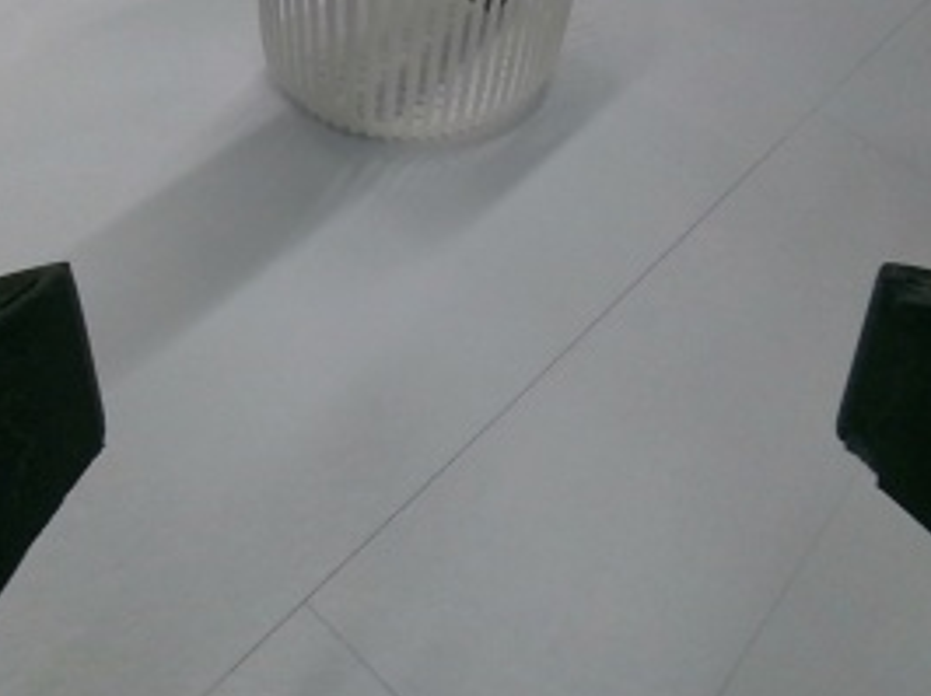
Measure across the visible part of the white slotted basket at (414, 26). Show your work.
Physical size ≈ 11.3 cm
Opposite edges: (264, 40), (561, 40)
Size in pixels = 561 - 264 = 297 px
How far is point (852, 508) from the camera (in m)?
0.228
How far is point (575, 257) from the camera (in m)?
0.273
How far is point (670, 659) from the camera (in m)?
0.198
